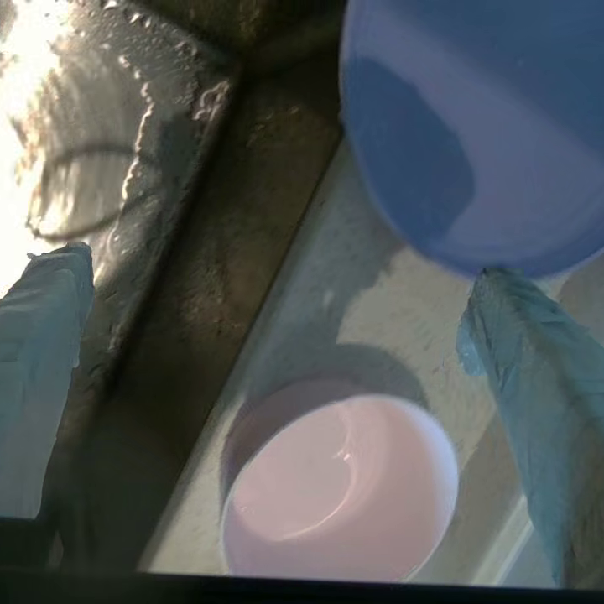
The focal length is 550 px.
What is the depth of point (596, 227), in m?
0.270
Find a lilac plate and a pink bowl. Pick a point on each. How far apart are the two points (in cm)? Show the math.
Lilac plate: at (531, 126), depth ~ 26.0 cm
Pink bowl: at (342, 491), depth ~ 30.9 cm
Difference in the image plane ~ 20.9 cm
Depth difference = 30.9 - 26.0 = 4.9 cm
Straight-line distance = sqrt(difference in the image plane**2 + depth difference**2) = sqrt(20.9**2 + 4.9**2) = 21.5 cm
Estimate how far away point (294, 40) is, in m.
0.352
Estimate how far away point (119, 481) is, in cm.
38.2
